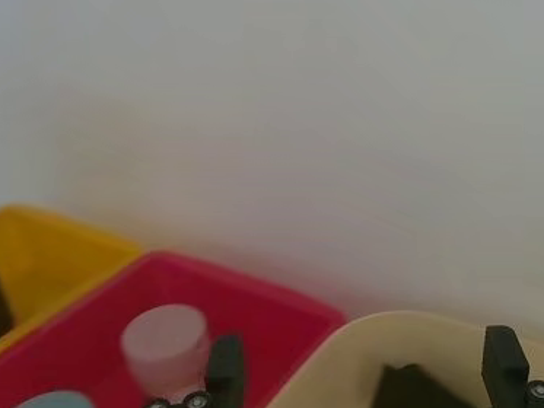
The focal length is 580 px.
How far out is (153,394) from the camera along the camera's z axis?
1.159 ft

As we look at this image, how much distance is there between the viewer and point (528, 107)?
30.4 cm

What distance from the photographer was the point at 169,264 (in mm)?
450

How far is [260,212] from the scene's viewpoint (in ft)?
1.479

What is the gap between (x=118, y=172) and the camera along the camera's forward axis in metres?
0.527

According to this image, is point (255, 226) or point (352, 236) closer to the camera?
point (352, 236)

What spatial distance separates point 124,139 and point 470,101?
29.9 cm

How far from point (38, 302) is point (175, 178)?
172mm

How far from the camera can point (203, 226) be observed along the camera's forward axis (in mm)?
495

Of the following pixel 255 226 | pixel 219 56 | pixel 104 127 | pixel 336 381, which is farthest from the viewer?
pixel 104 127

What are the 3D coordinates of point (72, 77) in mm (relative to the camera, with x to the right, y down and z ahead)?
(-167, -106, 509)

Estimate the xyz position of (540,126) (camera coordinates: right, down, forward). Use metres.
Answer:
(0.148, -0.043, 0.304)

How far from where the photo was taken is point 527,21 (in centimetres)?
28.6

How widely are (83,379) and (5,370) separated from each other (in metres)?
0.064

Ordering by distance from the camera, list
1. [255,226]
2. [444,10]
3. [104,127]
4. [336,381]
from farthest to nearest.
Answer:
[104,127]
[255,226]
[336,381]
[444,10]

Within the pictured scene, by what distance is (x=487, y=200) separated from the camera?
0.339m

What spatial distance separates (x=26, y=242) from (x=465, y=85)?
42.8 cm

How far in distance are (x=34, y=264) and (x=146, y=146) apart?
0.586 ft

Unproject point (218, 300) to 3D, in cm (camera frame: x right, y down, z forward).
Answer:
(-3.9, 7.2, 43.4)

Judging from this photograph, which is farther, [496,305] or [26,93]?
[26,93]

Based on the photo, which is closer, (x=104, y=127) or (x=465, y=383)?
(x=465, y=383)

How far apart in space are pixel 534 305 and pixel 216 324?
0.232 m

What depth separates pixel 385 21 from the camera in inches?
13.02
